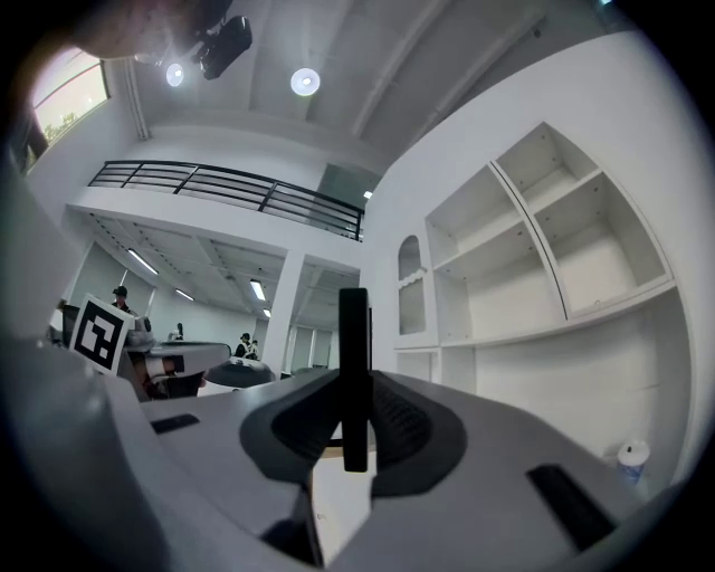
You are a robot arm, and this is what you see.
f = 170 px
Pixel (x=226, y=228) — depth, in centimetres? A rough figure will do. 171 cm.
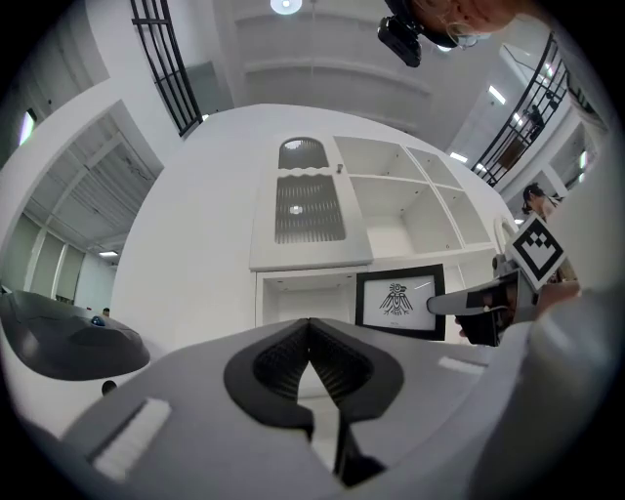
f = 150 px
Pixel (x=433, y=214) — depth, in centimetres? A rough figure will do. 51 cm.
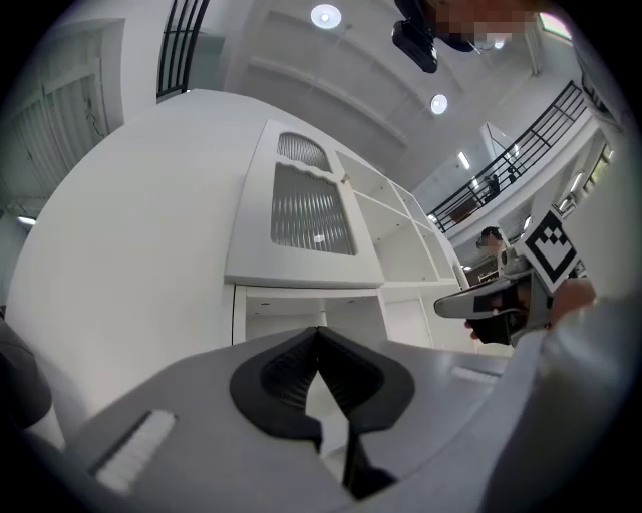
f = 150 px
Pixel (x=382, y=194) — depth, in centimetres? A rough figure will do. 81 cm.
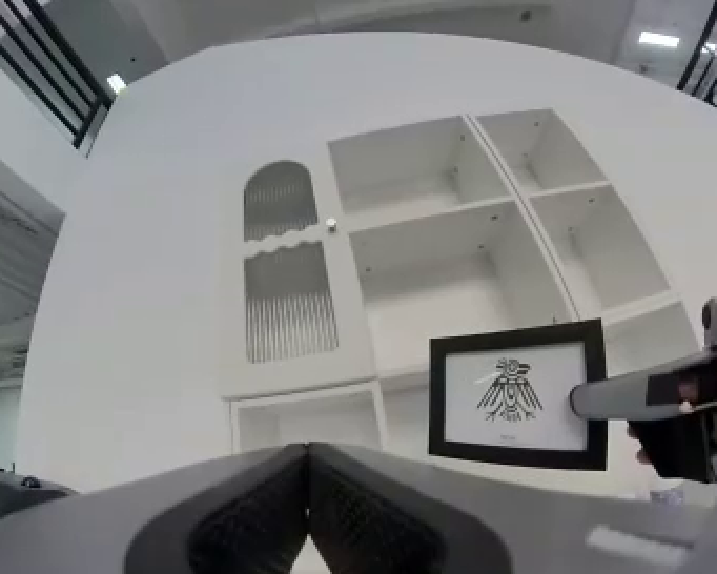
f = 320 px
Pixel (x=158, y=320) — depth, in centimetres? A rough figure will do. 92 cm.
